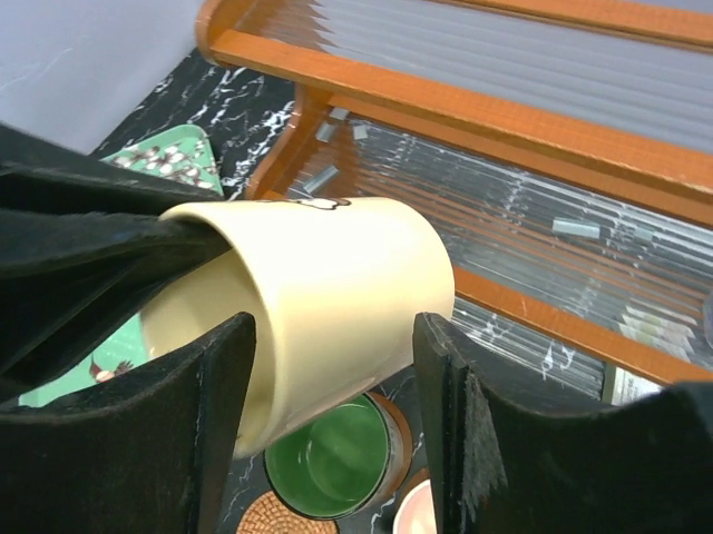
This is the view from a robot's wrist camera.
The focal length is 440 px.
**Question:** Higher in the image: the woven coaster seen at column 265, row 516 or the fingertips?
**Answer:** the fingertips

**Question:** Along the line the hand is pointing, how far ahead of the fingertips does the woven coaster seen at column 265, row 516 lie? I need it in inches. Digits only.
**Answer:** 0.2

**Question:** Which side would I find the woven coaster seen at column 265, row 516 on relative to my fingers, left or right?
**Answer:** left

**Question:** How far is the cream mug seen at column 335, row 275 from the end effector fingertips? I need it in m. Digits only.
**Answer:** 0.025

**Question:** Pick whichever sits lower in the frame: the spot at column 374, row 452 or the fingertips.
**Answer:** the spot at column 374, row 452

